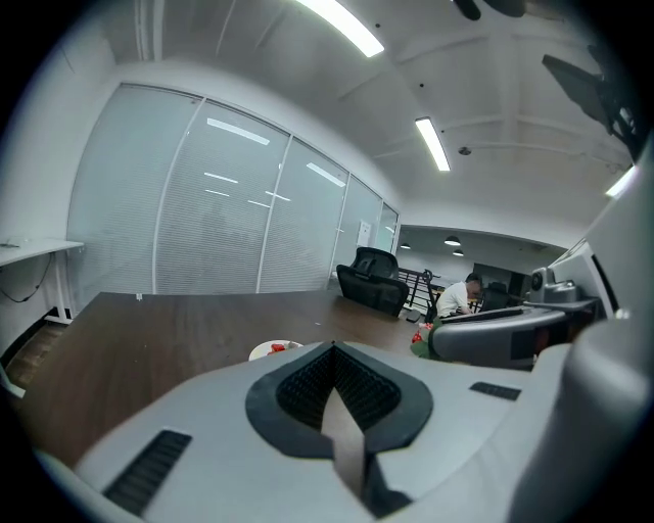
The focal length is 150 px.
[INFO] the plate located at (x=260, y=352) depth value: 32 centimeters
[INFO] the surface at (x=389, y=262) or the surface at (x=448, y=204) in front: the surface at (x=389, y=262)
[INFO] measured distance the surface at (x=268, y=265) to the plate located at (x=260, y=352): 151 centimeters
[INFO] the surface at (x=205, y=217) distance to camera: 122 centimeters
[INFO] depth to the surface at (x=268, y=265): 172 centimeters
